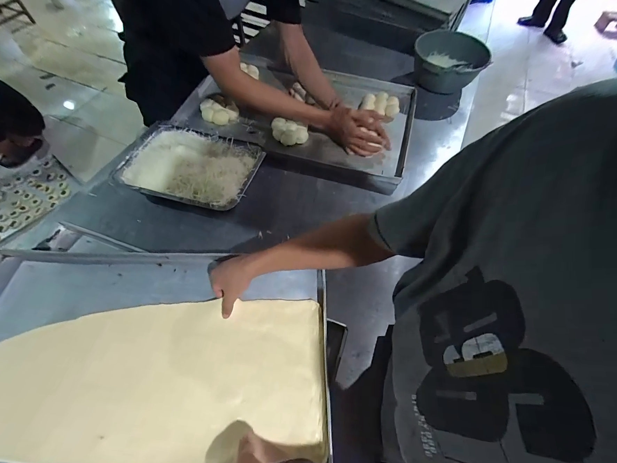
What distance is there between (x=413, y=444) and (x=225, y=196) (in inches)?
22.55

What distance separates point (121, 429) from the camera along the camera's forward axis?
454 mm

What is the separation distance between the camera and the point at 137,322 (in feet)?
1.71

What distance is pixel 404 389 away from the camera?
354mm

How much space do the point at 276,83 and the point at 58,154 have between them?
2075 millimetres

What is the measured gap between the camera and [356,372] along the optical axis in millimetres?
544

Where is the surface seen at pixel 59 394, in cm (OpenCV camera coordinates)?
(-40.5, 26.5, 45.6)

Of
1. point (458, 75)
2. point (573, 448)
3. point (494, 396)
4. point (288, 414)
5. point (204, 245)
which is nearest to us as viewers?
point (573, 448)

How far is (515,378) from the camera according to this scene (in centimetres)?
22.4

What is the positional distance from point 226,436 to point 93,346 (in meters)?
0.28

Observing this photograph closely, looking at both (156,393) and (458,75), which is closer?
(156,393)

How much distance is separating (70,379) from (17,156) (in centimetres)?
220.5

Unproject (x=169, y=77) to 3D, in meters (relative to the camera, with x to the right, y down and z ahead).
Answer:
(-0.435, -0.481, 0.874)

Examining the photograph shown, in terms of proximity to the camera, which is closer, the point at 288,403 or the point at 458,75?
the point at 288,403

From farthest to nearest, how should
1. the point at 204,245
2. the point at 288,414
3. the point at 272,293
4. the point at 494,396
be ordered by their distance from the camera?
1. the point at 204,245
2. the point at 272,293
3. the point at 288,414
4. the point at 494,396

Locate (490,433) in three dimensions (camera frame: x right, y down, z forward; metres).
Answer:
(0.151, 0.167, 0.232)

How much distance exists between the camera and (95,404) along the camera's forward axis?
0.46m

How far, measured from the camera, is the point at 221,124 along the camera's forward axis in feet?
2.90

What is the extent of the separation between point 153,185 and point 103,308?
298 millimetres

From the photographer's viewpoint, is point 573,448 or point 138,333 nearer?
point 573,448

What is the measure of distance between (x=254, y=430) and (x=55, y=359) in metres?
0.35

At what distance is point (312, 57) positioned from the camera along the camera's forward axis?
872 millimetres

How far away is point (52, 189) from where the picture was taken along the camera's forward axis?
5.764ft
